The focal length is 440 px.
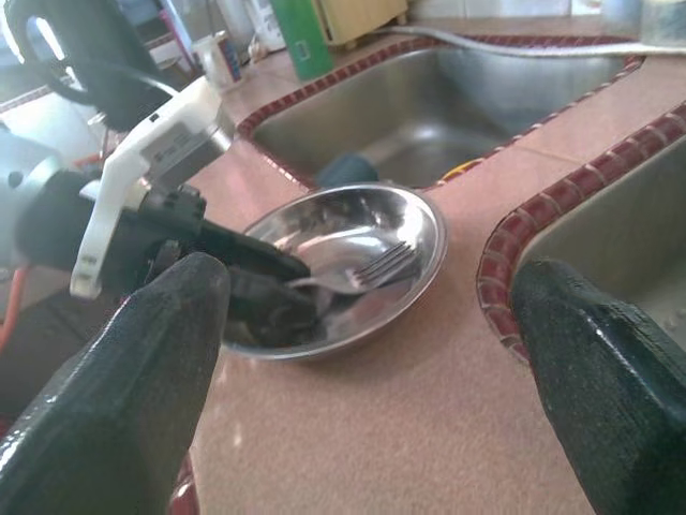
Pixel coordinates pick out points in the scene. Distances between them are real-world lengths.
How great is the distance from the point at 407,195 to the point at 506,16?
50.0cm

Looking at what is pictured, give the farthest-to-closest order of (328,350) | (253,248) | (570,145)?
(570,145)
(253,248)
(328,350)

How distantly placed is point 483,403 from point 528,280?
0.105 metres

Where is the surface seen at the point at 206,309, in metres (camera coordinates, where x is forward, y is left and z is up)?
(0.083, 0.026, -0.011)

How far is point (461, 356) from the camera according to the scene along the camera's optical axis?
0.649 ft

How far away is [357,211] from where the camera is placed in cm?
29.2

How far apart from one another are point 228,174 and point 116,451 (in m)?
0.450

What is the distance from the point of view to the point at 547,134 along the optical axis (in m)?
0.327

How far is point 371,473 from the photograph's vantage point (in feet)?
0.559

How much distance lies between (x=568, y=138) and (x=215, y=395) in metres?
0.293

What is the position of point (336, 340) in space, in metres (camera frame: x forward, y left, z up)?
(0.191, 0.003, -0.039)

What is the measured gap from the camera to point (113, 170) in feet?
0.565

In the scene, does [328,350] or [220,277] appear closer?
[220,277]

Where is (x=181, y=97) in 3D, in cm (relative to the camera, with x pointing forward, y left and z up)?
(18.0, 6.8, 6.5)

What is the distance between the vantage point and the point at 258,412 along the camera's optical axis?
0.213 meters

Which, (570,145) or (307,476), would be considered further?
(570,145)

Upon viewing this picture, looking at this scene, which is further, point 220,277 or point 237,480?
point 237,480

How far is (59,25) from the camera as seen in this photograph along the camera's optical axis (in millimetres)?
736

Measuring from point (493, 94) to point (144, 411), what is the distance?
2.026 ft

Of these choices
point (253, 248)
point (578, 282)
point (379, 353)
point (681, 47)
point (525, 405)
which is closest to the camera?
point (578, 282)

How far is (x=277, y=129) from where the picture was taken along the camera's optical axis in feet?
2.134

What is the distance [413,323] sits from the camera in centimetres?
22.2

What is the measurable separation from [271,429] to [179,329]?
14.9 cm
